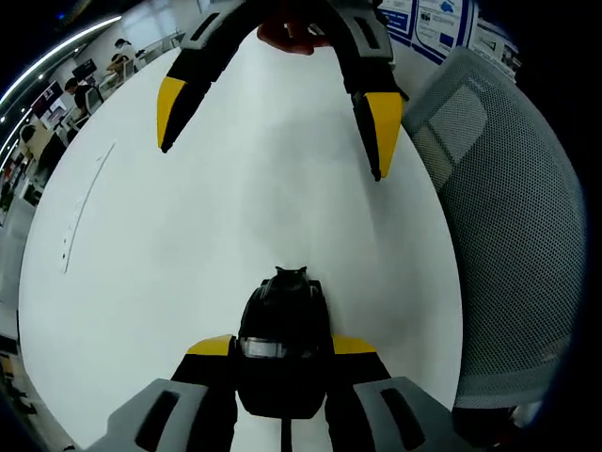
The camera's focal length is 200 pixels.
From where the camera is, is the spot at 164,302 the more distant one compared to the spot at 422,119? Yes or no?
No.

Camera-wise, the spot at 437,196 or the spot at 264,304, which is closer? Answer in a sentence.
Of the two, the spot at 437,196 and the spot at 264,304, the one nearest the camera is the spot at 264,304.

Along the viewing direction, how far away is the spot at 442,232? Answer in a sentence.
In this image, the depth of the spot at 442,232 is roughly 18.0 centimetres.

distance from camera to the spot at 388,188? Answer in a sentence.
The spot at 388,188 appears at a camera distance of 20.1 centimetres.

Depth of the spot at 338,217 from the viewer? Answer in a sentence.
The camera sees the spot at 338,217 at a depth of 18.9 centimetres.

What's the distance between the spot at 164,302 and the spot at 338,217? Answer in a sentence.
Taking depth into account, the spot at 164,302 and the spot at 338,217 are 19.4 centimetres apart.

